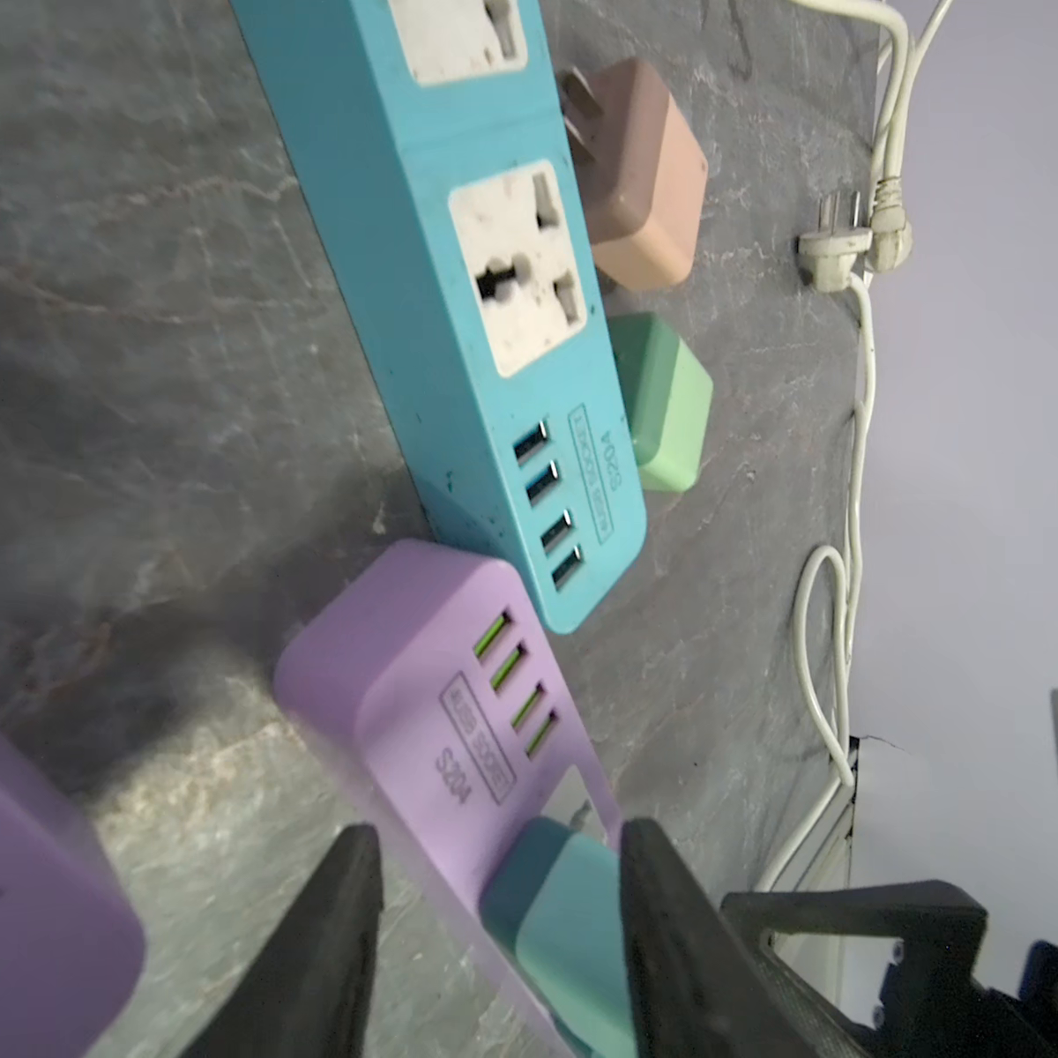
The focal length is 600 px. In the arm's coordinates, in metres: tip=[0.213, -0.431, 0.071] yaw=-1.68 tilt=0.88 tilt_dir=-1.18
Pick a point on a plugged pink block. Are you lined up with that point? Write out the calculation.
Plugged pink block: pixel (422, 736)
Where the gripper would land if lowered straight down: (379, 799)
Error right in the image ≈ 0.007 m
Error up in the image ≈ 0.010 m
Image right, in the arm's axes = (cos(yaw), sin(yaw)) = (cos(-1.68), sin(-1.68)) = (-0.109, -0.994)
Image up, in the arm's axes = (-sin(yaw), cos(yaw)) = (0.994, -0.109)
Move = error right × image right + error up × image up = 0.007 × (-0.109, -0.994) + 0.010 × (0.994, -0.109) = (0.009, -0.008) m
New position = tip + move = (0.213, -0.431) + (0.009, -0.008) = (0.222, -0.439) m
Length of the move = √(0.009² + (-0.008)²) = 0.012 m
Lined up (within 0.02 m)? 0.012 < 0.02, so yes
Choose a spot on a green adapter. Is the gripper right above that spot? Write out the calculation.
Green adapter: pixel (664, 380)
Where the gripper would land if lowered straight down: (379, 799)
Error right in the image ≈ 0.101 m
Error up in the image ≈ 0.081 m
Image right, in the arm's axes = (cos(yaw), sin(yaw)) = (cos(-1.68), sin(-1.68)) = (-0.109, -0.994)
Image up, in the arm's axes = (-sin(yaw), cos(yaw)) = (0.994, -0.109)
Move = error right × image right + error up × image up = 0.101 × (-0.109, -0.994) + 0.081 × (0.994, -0.109) = (0.070, -0.109) m
New position = tip + move = (0.213, -0.431) + (0.070, -0.109) = (0.283, -0.540) m
Length of the move = √(0.070² + (-0.109)²) = 0.130 m
Lined up (within 0.02 m)? 0.130 ≥ 0.02, so no
